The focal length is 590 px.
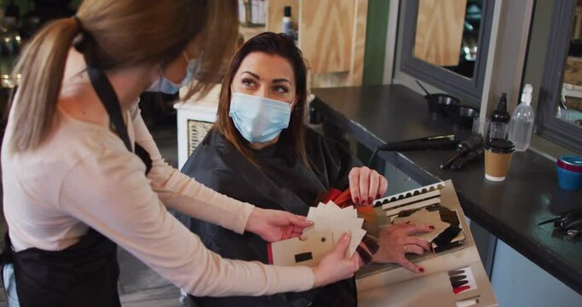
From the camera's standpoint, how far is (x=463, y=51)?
2.36 metres

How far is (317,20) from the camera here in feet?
8.88

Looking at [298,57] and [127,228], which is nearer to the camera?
[127,228]

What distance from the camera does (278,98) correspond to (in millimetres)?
1667

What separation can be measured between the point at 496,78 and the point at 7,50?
9.78 feet

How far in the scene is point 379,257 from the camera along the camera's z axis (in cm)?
136

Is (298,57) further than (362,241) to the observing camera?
Yes

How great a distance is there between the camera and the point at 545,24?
6.15 feet

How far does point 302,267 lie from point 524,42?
123cm

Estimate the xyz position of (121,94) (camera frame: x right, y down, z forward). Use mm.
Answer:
(-271, -95, 945)

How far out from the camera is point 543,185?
1.69 meters

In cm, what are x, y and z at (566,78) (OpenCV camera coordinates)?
(86, -23, 184)

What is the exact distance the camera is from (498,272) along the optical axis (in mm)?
2070

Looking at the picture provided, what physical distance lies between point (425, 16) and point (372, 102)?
466 millimetres

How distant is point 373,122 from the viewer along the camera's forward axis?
7.32ft

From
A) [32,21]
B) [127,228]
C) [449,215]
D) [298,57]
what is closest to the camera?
[127,228]

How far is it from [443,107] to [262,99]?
939 mm

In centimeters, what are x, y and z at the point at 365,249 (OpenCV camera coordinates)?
(16, 21, 130)

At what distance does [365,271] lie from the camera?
1372 mm

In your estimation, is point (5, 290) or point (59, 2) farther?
point (59, 2)

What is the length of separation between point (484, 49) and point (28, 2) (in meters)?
3.25

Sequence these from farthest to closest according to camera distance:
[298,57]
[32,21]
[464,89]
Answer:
[32,21], [464,89], [298,57]

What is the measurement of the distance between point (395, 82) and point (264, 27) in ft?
2.85
